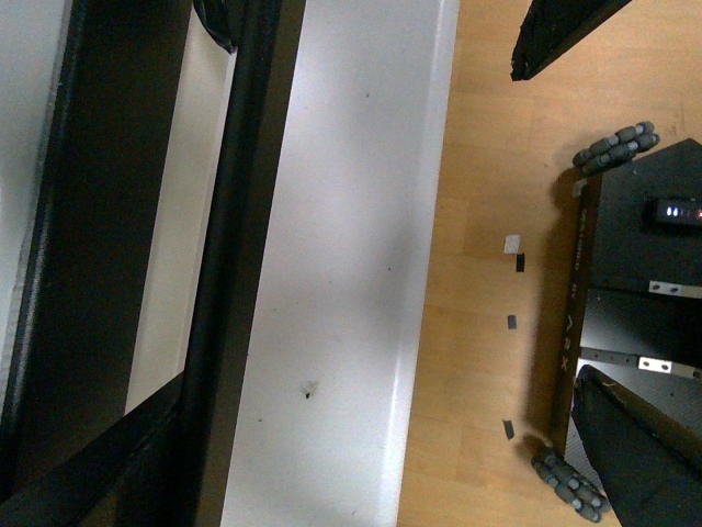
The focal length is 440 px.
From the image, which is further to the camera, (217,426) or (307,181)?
(307,181)

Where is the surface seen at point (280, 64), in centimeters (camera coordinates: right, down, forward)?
(-1.3, -3.9, 8.3)

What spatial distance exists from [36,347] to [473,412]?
960mm

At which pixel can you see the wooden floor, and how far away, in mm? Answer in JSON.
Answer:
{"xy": [494, 331], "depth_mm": 931}

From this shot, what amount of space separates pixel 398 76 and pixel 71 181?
0.628ft

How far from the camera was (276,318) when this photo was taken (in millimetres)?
247

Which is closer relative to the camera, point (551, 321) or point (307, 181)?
point (307, 181)

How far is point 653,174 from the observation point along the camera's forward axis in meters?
0.77

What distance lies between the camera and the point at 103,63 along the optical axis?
3.59 inches

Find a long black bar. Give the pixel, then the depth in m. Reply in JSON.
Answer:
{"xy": [236, 276], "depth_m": 0.077}

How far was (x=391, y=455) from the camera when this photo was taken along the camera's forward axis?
0.23m

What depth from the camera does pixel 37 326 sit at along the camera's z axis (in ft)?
0.27

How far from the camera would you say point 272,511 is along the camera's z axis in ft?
0.80

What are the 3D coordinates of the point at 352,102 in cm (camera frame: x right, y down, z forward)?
(0.1, -9.2, 24.1)

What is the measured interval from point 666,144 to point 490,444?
71.4 centimetres

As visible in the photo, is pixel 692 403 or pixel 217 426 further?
pixel 692 403

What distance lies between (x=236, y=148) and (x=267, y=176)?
12mm

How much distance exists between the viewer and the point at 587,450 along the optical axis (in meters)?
0.10

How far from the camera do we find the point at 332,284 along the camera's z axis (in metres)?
0.24
